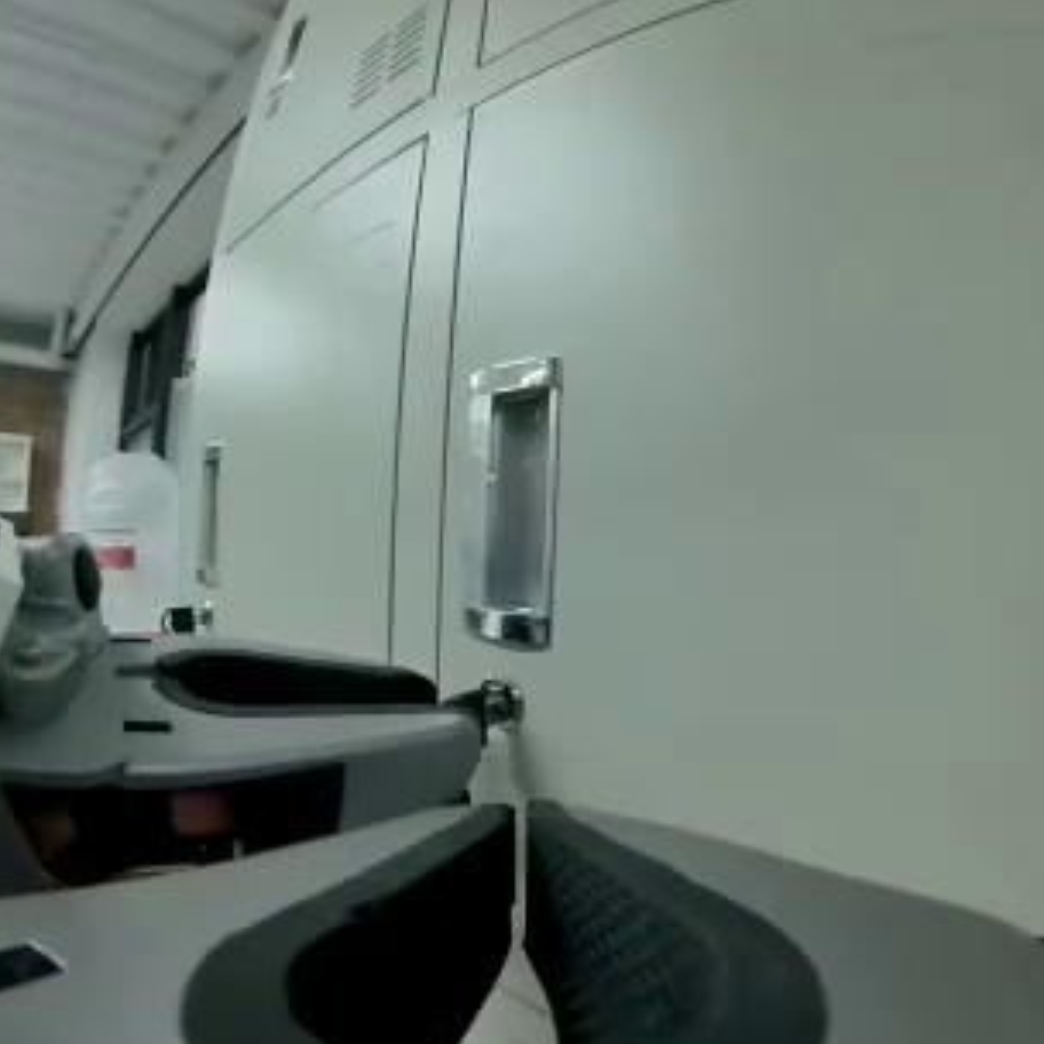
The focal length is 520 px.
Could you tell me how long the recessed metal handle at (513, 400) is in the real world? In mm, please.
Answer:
It comes to about 109 mm.
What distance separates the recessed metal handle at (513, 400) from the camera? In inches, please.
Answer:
The recessed metal handle at (513, 400) sits about 7.7 in away.
